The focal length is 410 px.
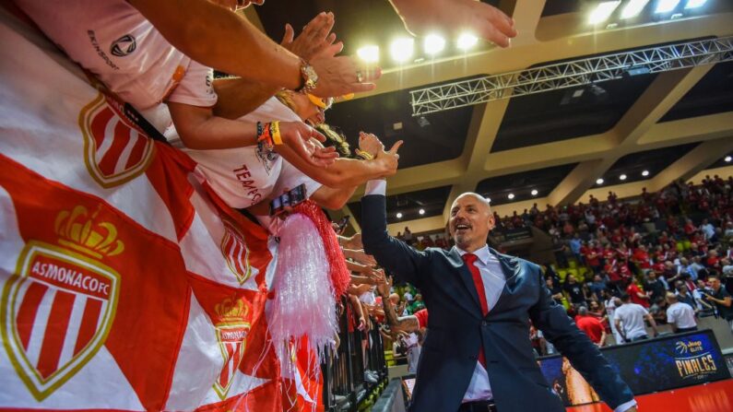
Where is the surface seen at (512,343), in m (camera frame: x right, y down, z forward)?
(0.71, 0.67, 1.99)

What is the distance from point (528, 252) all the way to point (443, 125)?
866cm

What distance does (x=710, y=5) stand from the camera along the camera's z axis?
28.3 feet

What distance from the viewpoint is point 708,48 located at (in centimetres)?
934

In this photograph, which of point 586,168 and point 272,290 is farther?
point 586,168

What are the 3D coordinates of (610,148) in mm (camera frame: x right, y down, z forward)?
(8094, -1894, 13484)

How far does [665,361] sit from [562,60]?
711 centimetres

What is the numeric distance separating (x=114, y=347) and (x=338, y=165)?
781 millimetres

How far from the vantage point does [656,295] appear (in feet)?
33.8

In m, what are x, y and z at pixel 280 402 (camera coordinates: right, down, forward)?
(-0.32, 0.74, 1.53)

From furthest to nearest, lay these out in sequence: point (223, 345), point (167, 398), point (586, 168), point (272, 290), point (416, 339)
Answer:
point (586, 168), point (416, 339), point (272, 290), point (223, 345), point (167, 398)

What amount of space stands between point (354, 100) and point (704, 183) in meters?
17.0

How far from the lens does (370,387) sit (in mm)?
3928

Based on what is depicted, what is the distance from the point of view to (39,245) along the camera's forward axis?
71 cm

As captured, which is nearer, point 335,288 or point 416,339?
point 335,288

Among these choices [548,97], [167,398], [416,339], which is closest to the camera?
[167,398]

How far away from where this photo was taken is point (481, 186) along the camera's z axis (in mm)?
17922

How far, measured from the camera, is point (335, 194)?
5.33ft

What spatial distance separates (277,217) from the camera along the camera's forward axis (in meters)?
1.60

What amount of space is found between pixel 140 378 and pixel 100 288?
0.70 feet

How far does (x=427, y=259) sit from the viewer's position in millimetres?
2363

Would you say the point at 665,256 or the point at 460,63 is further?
the point at 665,256

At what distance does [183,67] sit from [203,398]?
0.90 meters
